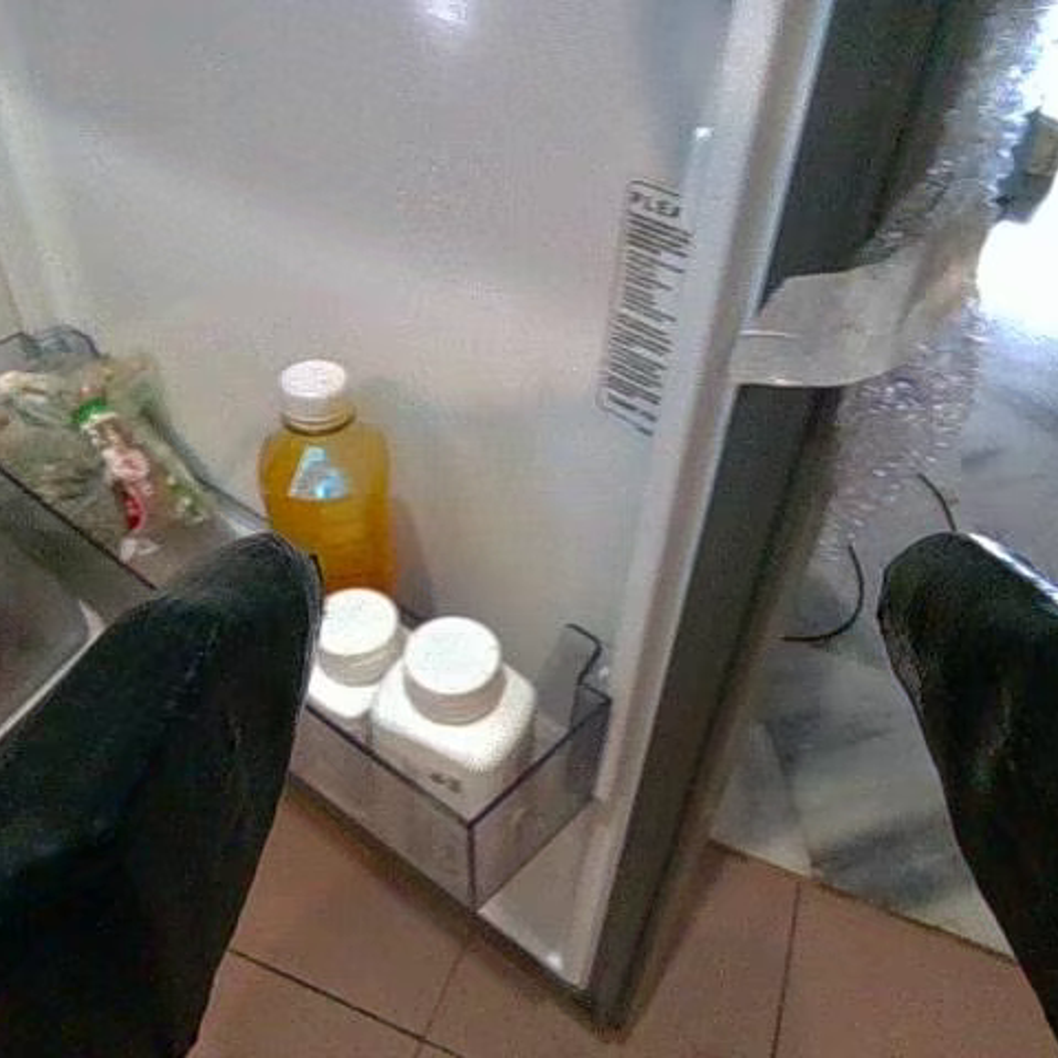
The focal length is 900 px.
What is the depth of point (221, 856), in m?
0.07
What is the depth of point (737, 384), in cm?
30.4
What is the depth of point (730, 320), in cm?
29.3
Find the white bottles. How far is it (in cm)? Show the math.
Pixel: (426, 695)
Endpoints: (400, 664), (524, 763)
Size in the image = sqrt((524 - 400)^2 + (763 - 664)^2) = 159 px
Real size: about 6.6 cm
Distance from the camera = focal length * real size / size in the image = 900 * 6.6 / 159 = 37.4 cm
